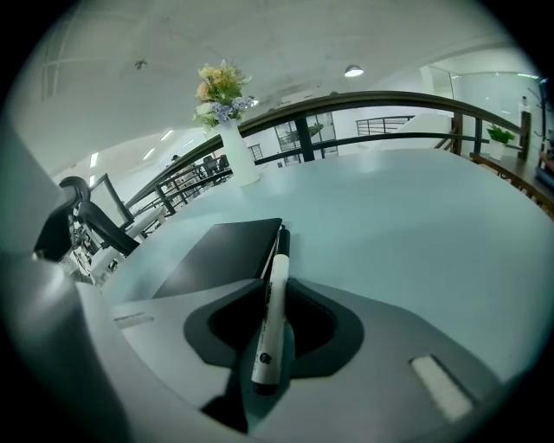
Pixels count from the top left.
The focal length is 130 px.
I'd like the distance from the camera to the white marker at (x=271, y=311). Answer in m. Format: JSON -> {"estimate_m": 0.090}
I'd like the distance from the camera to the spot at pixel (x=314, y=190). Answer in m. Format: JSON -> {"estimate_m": 0.274}
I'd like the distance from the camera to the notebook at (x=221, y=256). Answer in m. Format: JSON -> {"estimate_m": 0.162}
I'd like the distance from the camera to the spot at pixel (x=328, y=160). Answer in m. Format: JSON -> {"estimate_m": 0.459}
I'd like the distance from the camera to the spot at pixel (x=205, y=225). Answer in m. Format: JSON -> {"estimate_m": 0.296}
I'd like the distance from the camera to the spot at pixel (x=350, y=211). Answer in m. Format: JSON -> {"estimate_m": 0.181}
